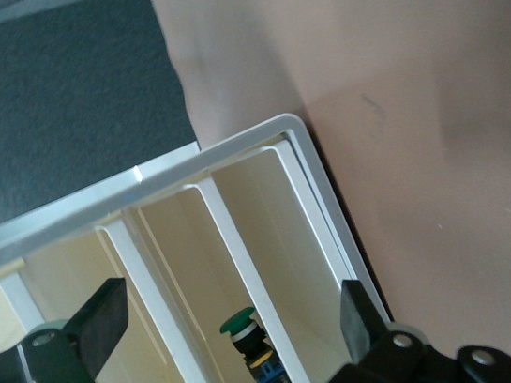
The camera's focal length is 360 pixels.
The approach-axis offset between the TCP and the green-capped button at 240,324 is 168 mm.
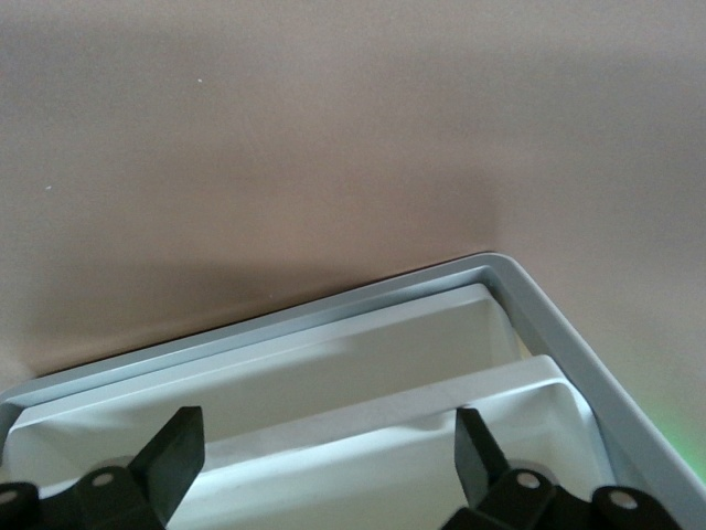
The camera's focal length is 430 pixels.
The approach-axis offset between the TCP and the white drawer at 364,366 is 50 mm.
